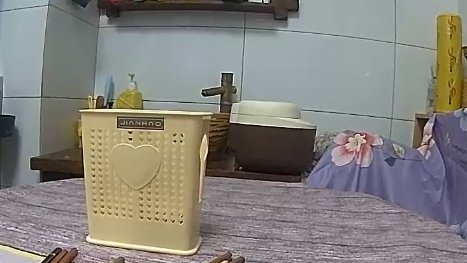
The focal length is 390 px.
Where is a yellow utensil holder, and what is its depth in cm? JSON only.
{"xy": [143, 157], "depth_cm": 40.5}
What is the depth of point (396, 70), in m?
1.356
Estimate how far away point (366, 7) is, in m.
1.335
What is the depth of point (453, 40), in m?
1.107
